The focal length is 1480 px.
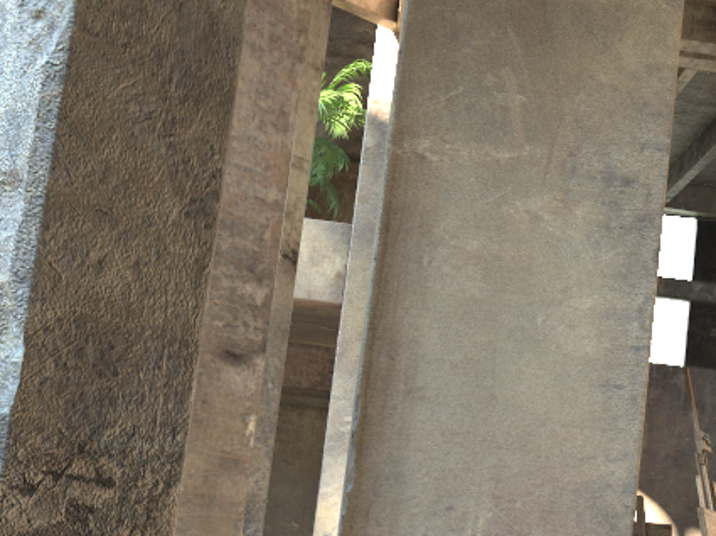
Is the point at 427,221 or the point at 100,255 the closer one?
the point at 100,255

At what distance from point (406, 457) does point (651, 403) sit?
24596mm

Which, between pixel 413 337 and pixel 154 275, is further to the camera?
pixel 413 337

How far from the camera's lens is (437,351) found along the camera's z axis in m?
5.57

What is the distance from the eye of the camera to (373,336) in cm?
558

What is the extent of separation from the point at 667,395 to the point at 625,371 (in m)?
24.5

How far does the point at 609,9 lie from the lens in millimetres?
5845

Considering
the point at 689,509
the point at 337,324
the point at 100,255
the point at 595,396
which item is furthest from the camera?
the point at 689,509

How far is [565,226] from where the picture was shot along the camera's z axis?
18.6 ft

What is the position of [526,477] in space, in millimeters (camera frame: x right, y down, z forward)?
(632, 787, 5494)

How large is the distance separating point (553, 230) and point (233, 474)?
163cm

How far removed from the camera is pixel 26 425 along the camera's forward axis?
193 centimetres

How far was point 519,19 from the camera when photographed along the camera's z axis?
5.83m

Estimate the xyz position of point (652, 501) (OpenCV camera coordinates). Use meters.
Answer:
(5.87, 4.65, 28.97)

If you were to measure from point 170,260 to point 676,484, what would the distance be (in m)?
28.1

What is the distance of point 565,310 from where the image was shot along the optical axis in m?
5.62

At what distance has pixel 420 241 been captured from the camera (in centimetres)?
565

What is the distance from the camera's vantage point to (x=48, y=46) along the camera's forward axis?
6.69 feet

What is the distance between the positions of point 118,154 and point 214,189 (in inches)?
6.8

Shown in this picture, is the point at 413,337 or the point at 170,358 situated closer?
the point at 170,358

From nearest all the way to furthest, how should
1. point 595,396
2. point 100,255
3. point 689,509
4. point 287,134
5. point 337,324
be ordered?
1. point 100,255
2. point 287,134
3. point 595,396
4. point 337,324
5. point 689,509

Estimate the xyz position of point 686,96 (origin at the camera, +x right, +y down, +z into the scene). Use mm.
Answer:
(5549, -2888, 24785)

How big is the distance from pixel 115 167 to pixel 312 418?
2690 cm
